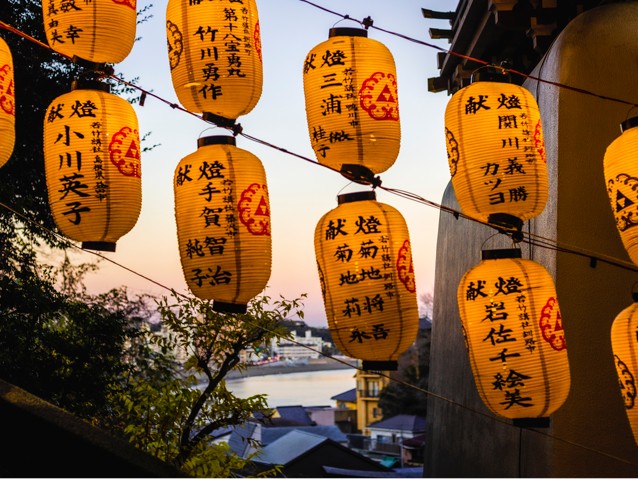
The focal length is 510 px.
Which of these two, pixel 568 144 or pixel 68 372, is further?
pixel 68 372

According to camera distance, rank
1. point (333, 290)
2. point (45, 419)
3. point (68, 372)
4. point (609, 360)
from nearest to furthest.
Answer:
point (45, 419) < point (333, 290) < point (609, 360) < point (68, 372)

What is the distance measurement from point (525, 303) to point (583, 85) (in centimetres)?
248

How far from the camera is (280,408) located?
32.6 meters

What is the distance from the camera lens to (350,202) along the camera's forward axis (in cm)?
366

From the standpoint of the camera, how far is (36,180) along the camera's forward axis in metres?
8.44

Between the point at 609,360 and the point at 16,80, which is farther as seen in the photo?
the point at 16,80

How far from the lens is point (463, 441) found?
21.6 feet

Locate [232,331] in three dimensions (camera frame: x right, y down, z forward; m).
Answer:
(-1.14, 1.22, 6.73)

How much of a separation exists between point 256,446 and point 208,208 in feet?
14.5

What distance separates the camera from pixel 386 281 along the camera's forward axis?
341cm

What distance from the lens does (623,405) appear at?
4.29 m

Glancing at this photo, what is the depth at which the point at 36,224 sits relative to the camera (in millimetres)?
3440

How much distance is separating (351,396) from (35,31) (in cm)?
3484

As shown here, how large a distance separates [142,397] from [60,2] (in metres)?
5.07

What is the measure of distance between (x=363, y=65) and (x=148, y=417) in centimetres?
539

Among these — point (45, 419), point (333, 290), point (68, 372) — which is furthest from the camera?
point (68, 372)

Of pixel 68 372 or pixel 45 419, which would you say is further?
pixel 68 372

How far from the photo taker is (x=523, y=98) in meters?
3.74

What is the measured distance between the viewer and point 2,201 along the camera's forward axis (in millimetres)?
6490

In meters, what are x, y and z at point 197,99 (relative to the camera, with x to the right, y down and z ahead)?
(-0.87, -1.00, 3.64)

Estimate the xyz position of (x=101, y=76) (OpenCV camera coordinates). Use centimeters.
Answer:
(-168, -126, 396)

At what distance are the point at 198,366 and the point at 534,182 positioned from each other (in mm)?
4943
